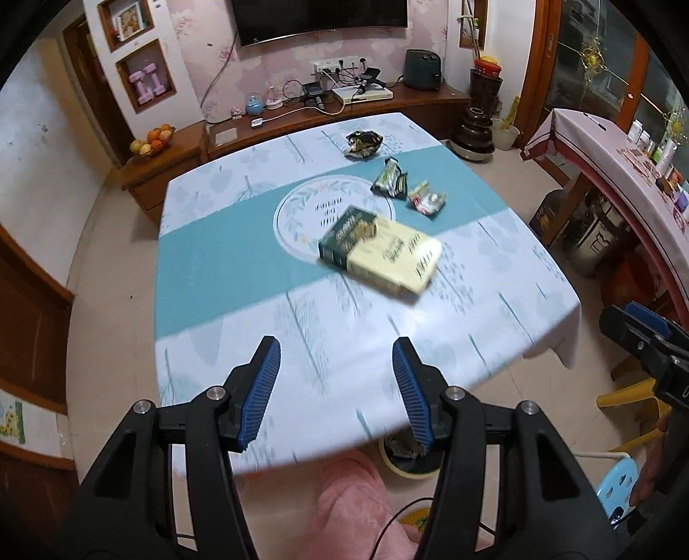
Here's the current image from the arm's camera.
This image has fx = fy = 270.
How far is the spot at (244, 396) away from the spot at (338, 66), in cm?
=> 209.1 centimeters
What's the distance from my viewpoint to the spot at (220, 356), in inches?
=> 12.8 inches
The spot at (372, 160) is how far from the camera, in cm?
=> 54.1 centimeters
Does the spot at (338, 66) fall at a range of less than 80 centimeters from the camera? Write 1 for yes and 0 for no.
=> 0
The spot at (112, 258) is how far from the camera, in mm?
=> 1448 millimeters
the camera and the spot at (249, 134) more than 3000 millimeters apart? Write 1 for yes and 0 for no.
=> 0
